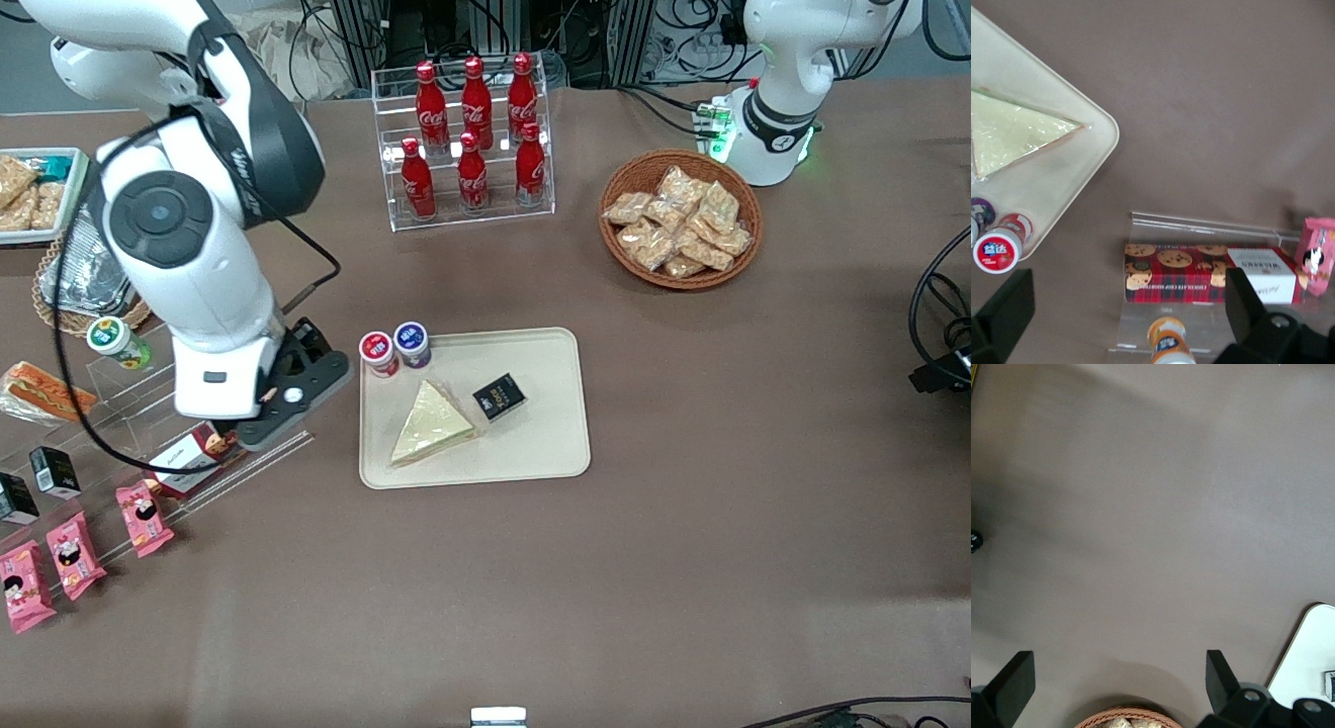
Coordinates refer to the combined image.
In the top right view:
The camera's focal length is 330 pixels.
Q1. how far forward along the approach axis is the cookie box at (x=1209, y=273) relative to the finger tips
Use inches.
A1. Approximately 9.8 in

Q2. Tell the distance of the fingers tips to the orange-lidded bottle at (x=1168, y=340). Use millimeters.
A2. Approximately 297 mm

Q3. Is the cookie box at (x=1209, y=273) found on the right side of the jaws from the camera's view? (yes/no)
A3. Yes

